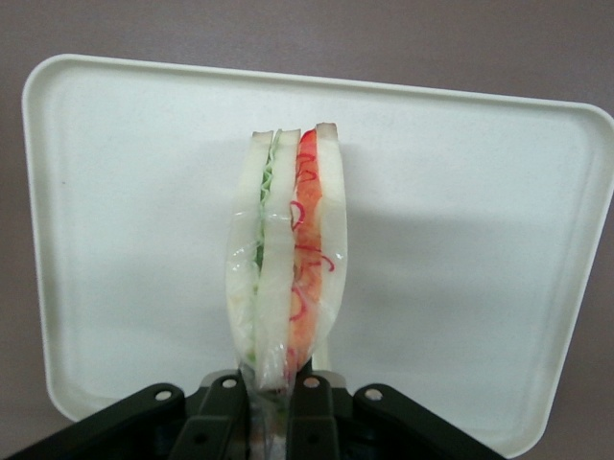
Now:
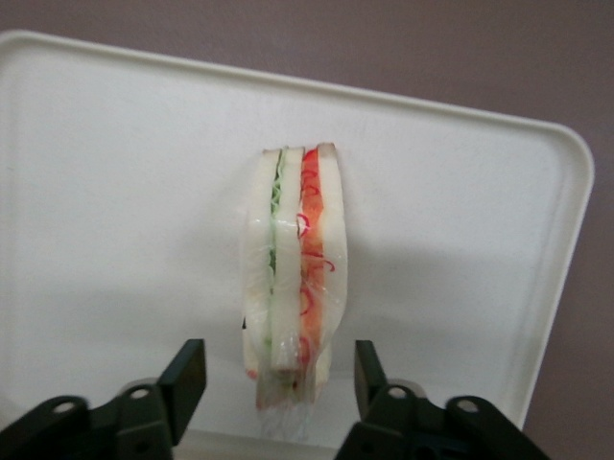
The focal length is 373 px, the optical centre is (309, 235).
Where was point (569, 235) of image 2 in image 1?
[598, 211]
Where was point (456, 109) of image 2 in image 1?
[482, 96]
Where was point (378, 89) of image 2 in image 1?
[404, 81]
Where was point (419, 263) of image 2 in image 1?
[450, 246]
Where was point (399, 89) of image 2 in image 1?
[425, 79]
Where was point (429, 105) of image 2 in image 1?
[455, 94]
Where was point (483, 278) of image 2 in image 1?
[512, 257]
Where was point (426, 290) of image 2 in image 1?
[458, 272]
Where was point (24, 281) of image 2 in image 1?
[84, 284]
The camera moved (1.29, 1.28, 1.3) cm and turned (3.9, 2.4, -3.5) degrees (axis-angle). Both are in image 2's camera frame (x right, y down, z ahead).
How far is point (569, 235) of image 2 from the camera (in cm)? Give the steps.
Same point in image 1: (598, 211)
Lens distortion: small
Without the rotation = (598, 211) rotated by (-3.9, -2.4, 3.5) degrees = (574, 253)
Parallax in y = 253 - 235 = 18 px
Pixels from centre = 253 - 235 = 18 px
Depth = (focal length * move down - pixels from centre * move ahead) / parallax = (373 * 1.28 - 18 * 1.3) / 18 = (477.44 - 23.4) / 18 = 454.04 / 18 = 25.2 cm
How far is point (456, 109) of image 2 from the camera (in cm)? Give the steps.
Same point in image 1: (482, 96)
Lens distortion: small
Without the rotation = (482, 96) rotated by (-3.9, -2.4, 3.5) degrees = (467, 136)
Parallax in y = 136 - 109 = 27 px
Pixels from centre = 136 - 235 = -99 px
Depth = (focal length * move down - pixels from centre * move ahead) / parallax = (373 * 1.28 - (-99) * 1.3) / 27 = (477.44 - (-128.7)) / 27 = 606.14 / 27 = 22.4 cm
